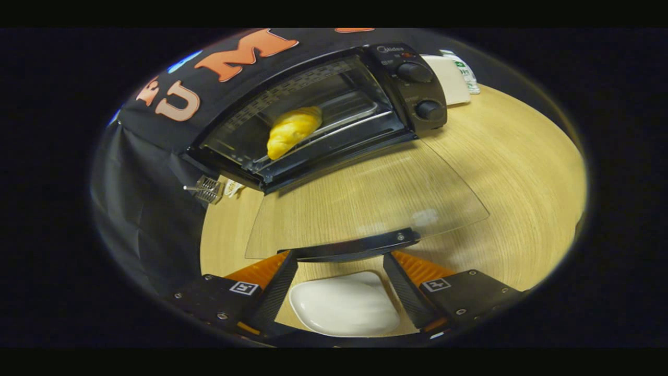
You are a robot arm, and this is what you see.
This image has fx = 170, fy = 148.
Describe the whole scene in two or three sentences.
A fisheye view shows a black toaster oven standing open on a light wooden table, with a golden croissant-like item inside. A white, rounded object lies between the gripper's two orange and black fingers in the foreground. Dark fabric and large orange letters are visible behind the oven.
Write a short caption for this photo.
Robot gripper facing an open toaster oven
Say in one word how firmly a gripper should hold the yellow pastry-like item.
Gently
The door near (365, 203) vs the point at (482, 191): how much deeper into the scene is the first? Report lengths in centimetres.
8.2cm
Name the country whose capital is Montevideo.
Montevideo is the capital of Uruguay.
